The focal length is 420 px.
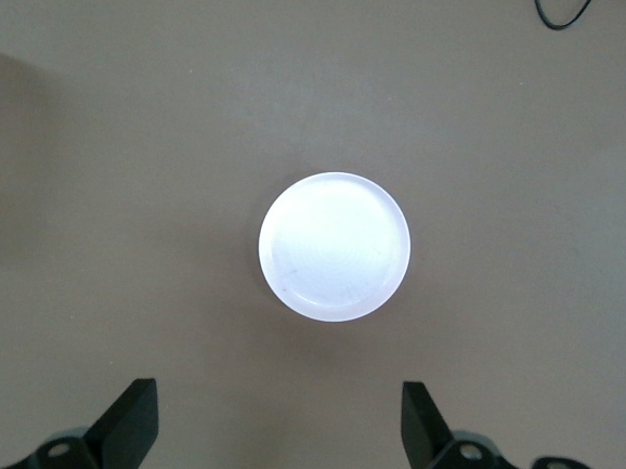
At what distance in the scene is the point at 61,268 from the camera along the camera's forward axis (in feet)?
1.75

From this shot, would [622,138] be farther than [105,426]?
Yes

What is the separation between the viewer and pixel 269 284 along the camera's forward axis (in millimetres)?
519

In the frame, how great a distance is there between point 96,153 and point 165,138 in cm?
8.7

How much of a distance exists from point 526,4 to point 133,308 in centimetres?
60.8

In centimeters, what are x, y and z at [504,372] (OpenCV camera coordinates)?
(25.3, 18.2, 55.0)

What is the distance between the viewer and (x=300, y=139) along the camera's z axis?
0.51 m

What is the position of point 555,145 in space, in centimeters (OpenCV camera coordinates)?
(29.7, -10.9, 51.3)

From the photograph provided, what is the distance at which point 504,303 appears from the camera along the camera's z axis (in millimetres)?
538

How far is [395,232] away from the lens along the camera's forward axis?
1.698ft

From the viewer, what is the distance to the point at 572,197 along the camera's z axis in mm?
521

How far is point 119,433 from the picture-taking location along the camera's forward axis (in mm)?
119

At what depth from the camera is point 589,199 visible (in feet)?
1.71

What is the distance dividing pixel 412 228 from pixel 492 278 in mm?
124

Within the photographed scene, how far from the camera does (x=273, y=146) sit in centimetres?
51.4

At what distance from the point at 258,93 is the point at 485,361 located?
0.45 metres

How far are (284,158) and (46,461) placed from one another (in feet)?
1.45

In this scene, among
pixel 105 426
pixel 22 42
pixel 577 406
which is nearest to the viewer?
pixel 105 426

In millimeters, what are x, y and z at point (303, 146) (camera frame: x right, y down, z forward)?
(-11, -107, 514)

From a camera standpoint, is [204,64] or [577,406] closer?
[204,64]

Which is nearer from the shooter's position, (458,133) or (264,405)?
(458,133)

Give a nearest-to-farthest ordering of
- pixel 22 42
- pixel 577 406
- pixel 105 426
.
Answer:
pixel 105 426 < pixel 22 42 < pixel 577 406

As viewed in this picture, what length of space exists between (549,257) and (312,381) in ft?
1.13
